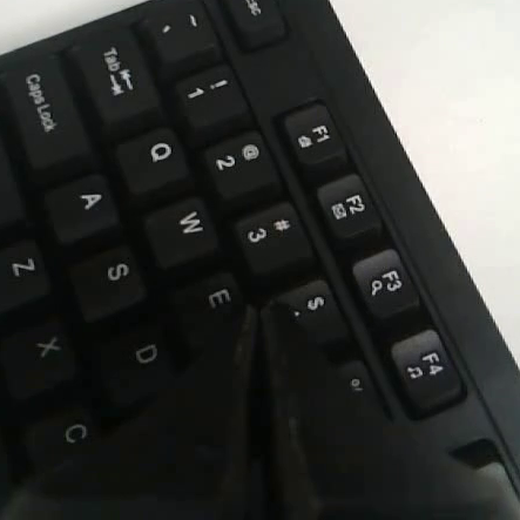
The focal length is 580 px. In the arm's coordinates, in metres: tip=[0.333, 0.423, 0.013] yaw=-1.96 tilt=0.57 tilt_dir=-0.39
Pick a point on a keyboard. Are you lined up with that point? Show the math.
Keyboard: at (88, 203)
Spot straight below the gripper: (257, 374)
Offset right in the picture ≈ -0.040 m
Offset up in the picture ≈ 0.037 m
Picture right, in the arm's axes = (cos(yaw), sin(yaw)) = (cos(-1.96), sin(-1.96)) = (-0.379, -0.925)
Picture up, in the arm's axes = (-sin(yaw), cos(yaw)) = (0.925, -0.379)
Move = offset right · picture right + offset up · picture up = -0.040 · (-0.379, -0.925) + 0.037 · (0.925, -0.379) = (0.049, 0.023) m
New position = tip + move = (0.333, 0.423) + (0.049, 0.023) = (0.382, 0.446) m
Length of the move = √(0.049² + 0.023²) = 0.054 m
Lined up (within 0.02 m)? 0.054 ≥ 0.02, so no
